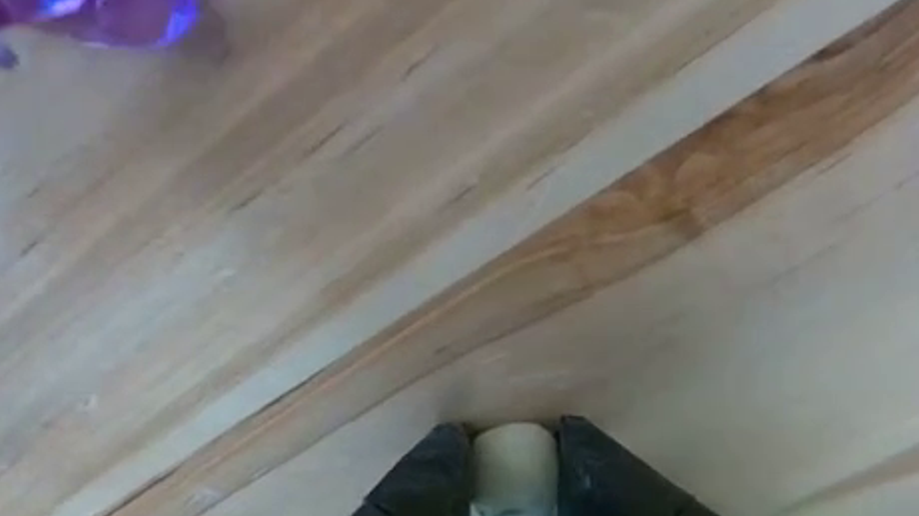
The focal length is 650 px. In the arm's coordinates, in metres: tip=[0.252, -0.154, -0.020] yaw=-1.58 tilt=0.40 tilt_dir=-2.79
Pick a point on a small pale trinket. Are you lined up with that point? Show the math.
Small pale trinket: pixel (506, 471)
Going straight down, the gripper lands at: (511, 452)
Gap right in the image: about -0.003 m
Gap up in the image: about 0.006 m (as if seen from straight overhead; perspective puts the point's pixel below the landing spot)
Image right, in the arm's axes = (cos(yaw), sin(yaw)) = (cos(-1.58), sin(-1.58)) = (-0.009, -1.000)
Image up, in the arm's axes = (-sin(yaw), cos(yaw)) = (1.000, -0.009)
Move = gap right * image right + gap up * image up = -0.003 * (-0.009, -1.000) + 0.006 * (1.000, -0.009) = (0.006, 0.003) m
Goal = tip + move = (0.252, -0.154) + (0.006, 0.003) = (0.258, -0.151) m
Distance to move = sqrt(0.006^2 + 0.003^2) = 0.007 m
Lined up (within 0.02 m)? 0.007 < 0.02, so yes
